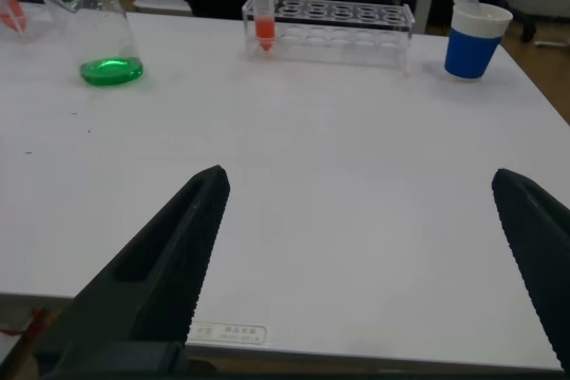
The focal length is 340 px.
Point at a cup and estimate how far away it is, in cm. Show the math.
Position in the image: (477, 30)
Edge pixels: (450, 37), (497, 44)
Apparent size = √((497 - 450)² + (44 - 37)²) = 48 px
Physical size ≈ 6.3 cm
Distance from the camera = focal length · physical size / apparent size = 340 · 6.3 / 48 = 44.6 cm
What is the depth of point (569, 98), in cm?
208.0
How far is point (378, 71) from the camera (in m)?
0.512
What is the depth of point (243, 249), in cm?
26.6
